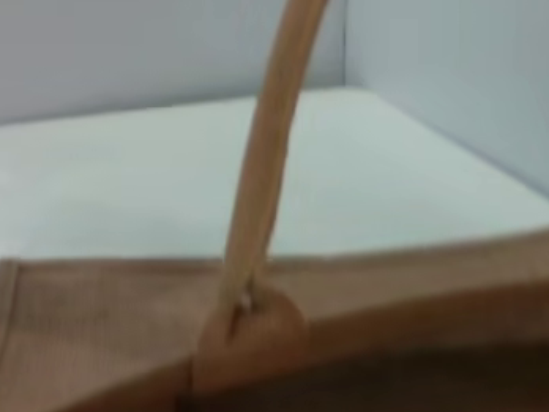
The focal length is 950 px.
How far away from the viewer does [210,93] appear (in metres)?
0.86

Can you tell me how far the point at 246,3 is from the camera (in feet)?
2.77

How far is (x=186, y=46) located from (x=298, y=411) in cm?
47.5

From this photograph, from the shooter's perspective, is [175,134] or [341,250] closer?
[341,250]

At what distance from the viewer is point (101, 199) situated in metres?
0.64

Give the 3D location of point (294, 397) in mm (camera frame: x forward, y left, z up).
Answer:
(444, -9, -89)

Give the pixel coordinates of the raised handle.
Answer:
(286, 123)

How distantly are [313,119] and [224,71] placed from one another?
0.10 m

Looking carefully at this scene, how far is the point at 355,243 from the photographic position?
1.899ft

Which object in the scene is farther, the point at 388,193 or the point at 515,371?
the point at 388,193

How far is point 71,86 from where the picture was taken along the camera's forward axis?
81.1 cm

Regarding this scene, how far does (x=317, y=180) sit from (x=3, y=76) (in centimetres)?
29.2

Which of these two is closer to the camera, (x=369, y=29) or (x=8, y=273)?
(x=8, y=273)

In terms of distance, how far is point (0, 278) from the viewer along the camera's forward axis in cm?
49.0

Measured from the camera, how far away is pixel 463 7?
2.384 ft

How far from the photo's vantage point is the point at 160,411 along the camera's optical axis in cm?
39.8

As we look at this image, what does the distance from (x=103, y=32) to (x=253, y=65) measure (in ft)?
0.46

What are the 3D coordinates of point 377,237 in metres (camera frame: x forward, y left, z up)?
(0.588, -0.063, -0.019)
